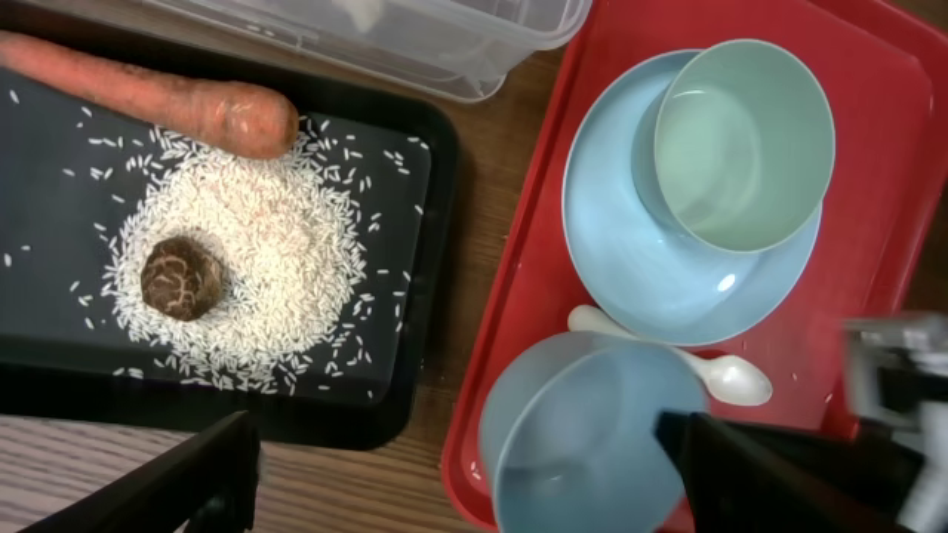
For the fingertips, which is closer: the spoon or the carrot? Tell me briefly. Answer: The closer one is the carrot.
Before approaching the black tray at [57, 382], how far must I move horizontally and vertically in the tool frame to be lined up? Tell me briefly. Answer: Move the gripper 22.1 centimeters left and 9.3 centimeters down.
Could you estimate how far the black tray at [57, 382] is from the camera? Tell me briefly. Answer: Estimated at 25.2 centimeters.
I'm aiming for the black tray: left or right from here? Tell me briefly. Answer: My answer: left.
